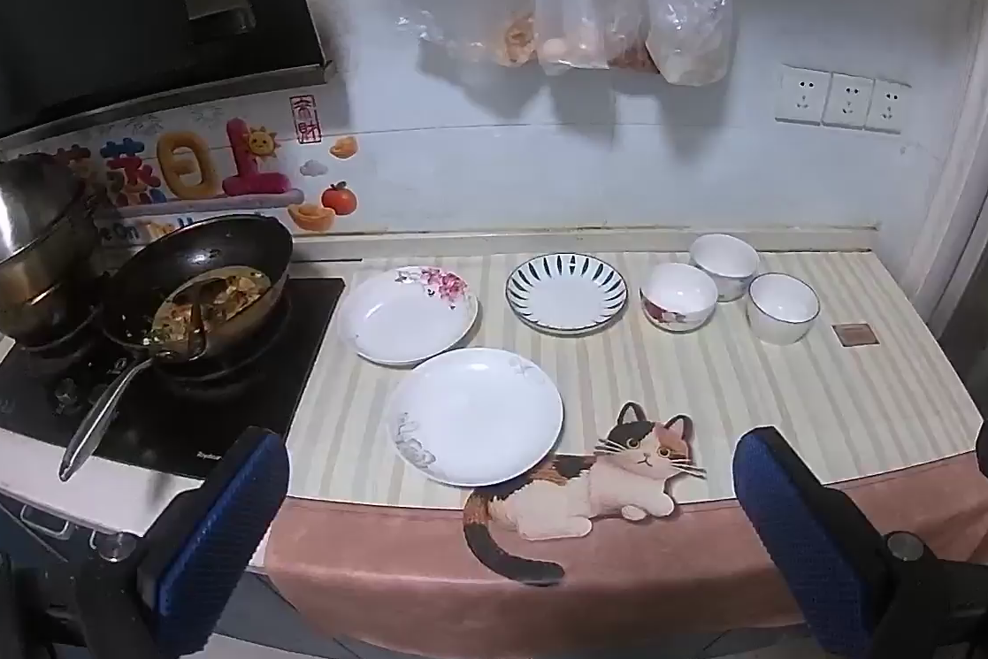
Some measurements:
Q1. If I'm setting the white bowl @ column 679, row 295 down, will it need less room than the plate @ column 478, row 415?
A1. yes

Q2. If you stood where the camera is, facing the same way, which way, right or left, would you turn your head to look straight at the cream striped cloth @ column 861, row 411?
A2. right

